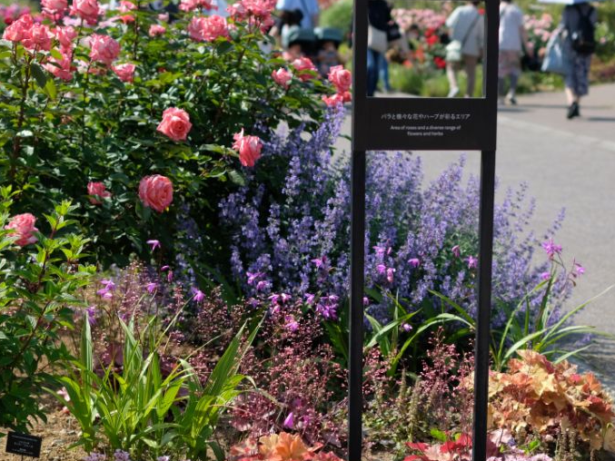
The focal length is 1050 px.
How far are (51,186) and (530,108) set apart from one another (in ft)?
43.5

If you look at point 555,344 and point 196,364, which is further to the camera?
point 555,344

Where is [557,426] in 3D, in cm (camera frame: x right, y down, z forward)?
(93, 73, 390)

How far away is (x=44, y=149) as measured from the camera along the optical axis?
4.55m

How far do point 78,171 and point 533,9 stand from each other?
26.1 metres

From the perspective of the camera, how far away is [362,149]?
3.23 meters

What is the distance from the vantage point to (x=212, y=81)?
5106 mm

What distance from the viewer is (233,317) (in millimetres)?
4185

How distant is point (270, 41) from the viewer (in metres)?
5.04

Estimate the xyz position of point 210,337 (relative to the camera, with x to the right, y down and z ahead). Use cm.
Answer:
(-41, 45, 442)

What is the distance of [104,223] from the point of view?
14.9 feet

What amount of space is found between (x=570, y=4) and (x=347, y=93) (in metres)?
11.1

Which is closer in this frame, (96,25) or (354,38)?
(354,38)

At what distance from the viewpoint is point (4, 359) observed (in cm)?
324

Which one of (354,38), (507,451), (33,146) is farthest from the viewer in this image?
(33,146)

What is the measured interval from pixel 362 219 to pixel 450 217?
1.99 m

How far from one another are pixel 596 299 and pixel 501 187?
3.48 m

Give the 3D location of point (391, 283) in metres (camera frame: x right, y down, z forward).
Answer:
(0.38, 0.24, 4.73)

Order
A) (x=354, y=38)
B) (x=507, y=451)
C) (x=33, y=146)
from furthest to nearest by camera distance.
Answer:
(x=33, y=146) → (x=507, y=451) → (x=354, y=38)

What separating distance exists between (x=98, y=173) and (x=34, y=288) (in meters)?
1.11

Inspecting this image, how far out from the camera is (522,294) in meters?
4.98

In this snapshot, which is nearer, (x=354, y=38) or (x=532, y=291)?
(x=354, y=38)

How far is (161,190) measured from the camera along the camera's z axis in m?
4.29
